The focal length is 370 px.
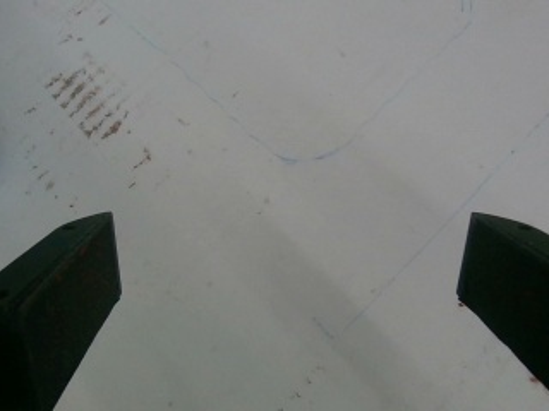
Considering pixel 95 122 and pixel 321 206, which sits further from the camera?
pixel 95 122

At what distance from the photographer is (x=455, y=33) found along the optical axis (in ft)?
0.792

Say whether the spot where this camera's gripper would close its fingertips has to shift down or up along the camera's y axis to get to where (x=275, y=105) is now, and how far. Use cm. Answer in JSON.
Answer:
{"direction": "up", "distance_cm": 7.0}

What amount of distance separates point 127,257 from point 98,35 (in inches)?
6.76

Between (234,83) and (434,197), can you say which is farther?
(234,83)

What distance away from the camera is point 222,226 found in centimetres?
21.7

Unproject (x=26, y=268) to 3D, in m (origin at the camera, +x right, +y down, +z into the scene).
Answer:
(-0.047, 0.012, 0.067)

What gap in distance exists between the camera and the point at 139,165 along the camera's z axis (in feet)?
0.764

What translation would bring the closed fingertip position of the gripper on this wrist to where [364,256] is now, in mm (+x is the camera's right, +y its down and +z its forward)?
(46, 21, 92)

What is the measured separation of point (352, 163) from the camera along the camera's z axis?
22.1 cm

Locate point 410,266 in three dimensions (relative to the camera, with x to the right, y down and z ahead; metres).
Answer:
(0.072, 0.032, 0.201)

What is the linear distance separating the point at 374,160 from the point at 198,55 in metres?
0.139

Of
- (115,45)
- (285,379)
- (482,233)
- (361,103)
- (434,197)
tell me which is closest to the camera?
(482,233)

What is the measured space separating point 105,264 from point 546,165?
0.751ft

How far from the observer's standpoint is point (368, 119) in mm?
229

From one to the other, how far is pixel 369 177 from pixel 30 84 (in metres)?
0.247

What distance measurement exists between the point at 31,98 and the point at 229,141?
0.152m

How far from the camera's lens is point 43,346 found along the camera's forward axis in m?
0.063

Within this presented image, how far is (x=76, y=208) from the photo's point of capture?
22.8 cm

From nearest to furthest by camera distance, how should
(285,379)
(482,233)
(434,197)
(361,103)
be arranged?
(482,233) < (285,379) < (434,197) < (361,103)

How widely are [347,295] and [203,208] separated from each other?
95 mm

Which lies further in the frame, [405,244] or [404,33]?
[404,33]

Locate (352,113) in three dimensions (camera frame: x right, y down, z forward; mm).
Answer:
(47, -56, 231)

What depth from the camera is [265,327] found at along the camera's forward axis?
0.198m

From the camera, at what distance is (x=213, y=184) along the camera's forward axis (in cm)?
22.5

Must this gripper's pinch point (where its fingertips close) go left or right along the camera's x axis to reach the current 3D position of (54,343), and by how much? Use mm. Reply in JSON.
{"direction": "left", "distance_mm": 43}

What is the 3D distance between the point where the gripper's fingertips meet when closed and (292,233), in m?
0.100
